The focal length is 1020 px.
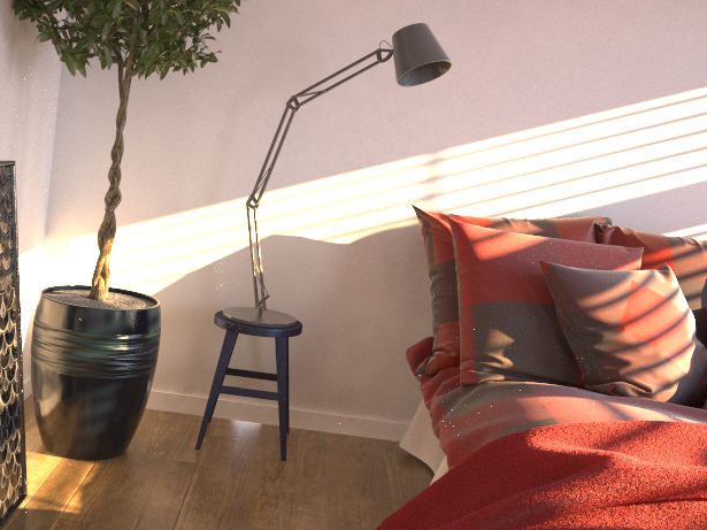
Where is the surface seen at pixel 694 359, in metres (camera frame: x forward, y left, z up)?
(3.35, -1.11, -0.31)

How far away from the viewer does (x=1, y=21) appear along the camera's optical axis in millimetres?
3175

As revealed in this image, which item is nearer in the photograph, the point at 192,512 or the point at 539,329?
the point at 192,512

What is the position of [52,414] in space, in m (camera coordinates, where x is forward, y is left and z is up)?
(3.39, 1.01, -0.50)

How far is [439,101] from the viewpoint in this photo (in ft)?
13.2

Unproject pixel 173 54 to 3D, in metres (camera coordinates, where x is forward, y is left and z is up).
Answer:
(3.29, 0.59, 0.68)

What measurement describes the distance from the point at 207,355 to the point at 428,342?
2.97 ft

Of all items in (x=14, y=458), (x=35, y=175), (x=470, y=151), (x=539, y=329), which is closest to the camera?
(x=14, y=458)

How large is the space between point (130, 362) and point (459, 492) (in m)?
1.37

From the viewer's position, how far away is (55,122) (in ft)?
13.1

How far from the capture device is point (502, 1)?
3968 mm

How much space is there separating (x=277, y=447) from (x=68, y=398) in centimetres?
88

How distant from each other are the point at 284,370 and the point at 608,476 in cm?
175

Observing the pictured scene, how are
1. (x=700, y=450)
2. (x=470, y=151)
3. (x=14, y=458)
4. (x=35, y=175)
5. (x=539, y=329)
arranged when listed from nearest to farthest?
1. (x=700, y=450)
2. (x=14, y=458)
3. (x=539, y=329)
4. (x=35, y=175)
5. (x=470, y=151)

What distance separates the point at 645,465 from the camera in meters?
2.22

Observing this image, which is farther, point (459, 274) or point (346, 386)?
point (346, 386)

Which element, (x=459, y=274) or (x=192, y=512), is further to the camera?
(x=459, y=274)

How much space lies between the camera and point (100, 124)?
399 cm

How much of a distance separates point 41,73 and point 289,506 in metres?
1.80

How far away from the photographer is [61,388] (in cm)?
335

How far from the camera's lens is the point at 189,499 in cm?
325

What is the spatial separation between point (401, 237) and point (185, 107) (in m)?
1.00

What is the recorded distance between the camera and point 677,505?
2155 mm
